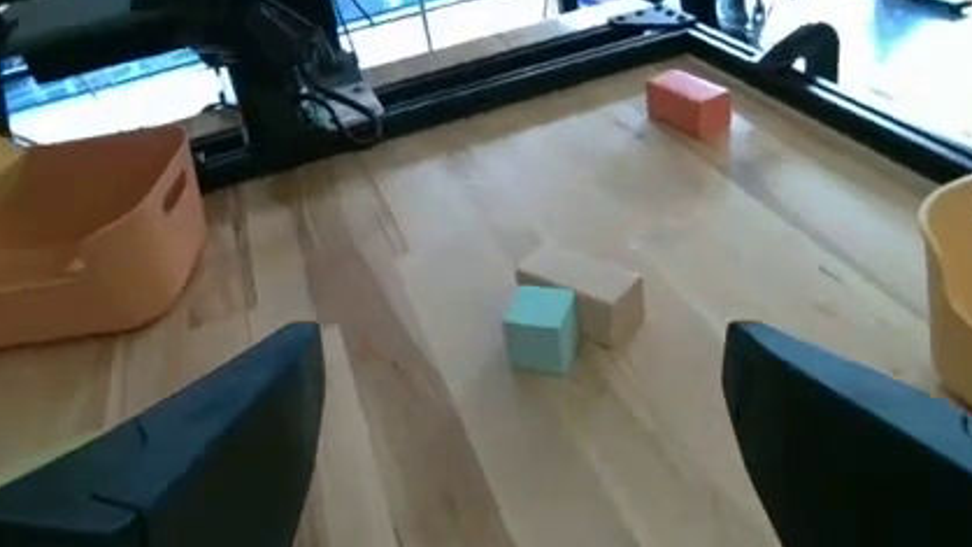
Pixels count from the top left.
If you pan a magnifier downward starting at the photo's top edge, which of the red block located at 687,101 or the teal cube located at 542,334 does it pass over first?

the red block

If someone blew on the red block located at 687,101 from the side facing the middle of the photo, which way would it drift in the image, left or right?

right

